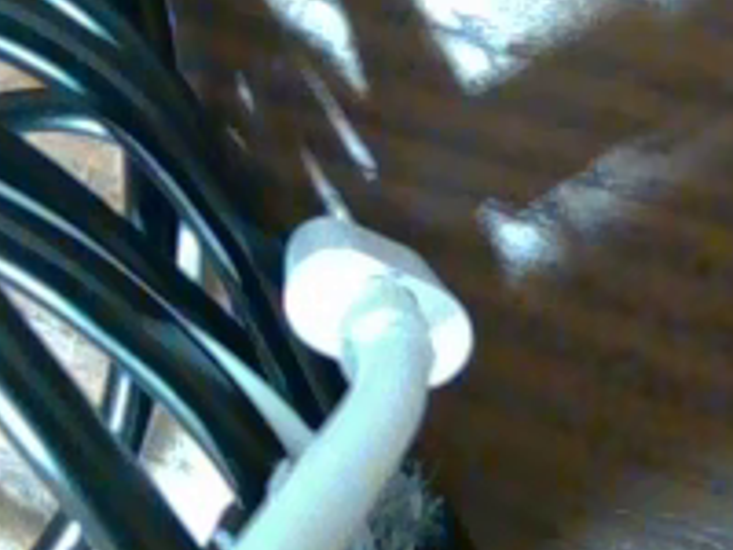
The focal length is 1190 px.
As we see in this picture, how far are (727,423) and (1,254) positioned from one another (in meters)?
0.051

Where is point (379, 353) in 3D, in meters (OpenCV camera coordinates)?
(0.001, 0.005, 0.080)

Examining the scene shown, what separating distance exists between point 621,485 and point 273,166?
3.5 centimetres

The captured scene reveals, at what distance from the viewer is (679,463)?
0.086 m

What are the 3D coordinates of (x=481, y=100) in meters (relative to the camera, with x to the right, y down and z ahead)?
(0.008, -0.012, 0.082)

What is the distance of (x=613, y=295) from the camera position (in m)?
0.084

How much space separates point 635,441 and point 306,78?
0.116 ft

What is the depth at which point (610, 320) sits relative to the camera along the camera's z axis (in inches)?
3.32

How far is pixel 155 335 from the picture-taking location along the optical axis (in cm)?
8.3

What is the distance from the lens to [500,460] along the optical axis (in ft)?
0.301

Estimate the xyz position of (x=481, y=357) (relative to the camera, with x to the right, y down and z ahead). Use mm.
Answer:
(8, 6, 89)

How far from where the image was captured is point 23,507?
11.5 cm

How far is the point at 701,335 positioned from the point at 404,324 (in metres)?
0.020

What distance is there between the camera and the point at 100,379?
10.2 centimetres

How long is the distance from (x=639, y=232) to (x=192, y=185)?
0.103 ft

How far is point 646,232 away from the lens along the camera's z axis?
8.1cm

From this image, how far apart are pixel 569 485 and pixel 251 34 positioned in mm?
41

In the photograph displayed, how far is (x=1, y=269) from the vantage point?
0.081 m
